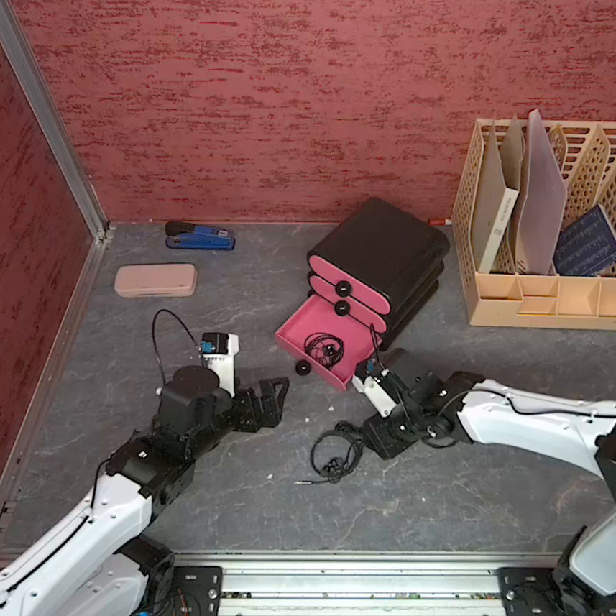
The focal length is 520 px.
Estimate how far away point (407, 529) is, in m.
0.819
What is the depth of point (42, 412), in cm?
96.4
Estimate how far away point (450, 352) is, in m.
1.022
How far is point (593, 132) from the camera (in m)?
1.057
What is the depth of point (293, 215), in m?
1.258
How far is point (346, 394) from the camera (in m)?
0.956
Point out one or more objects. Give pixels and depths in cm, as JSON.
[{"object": "black earphones", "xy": [334, 470], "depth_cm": 86.8}, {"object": "pink top drawer", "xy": [365, 294], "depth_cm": 90.1}, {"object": "translucent plastic folder", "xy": [543, 212], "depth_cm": 103.3}, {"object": "blue black stapler", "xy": [180, 233], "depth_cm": 117.1}, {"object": "aluminium mounting rail", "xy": [275, 597], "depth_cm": 76.8}, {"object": "beige file organizer rack", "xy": [547, 226], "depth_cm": 104.1}]
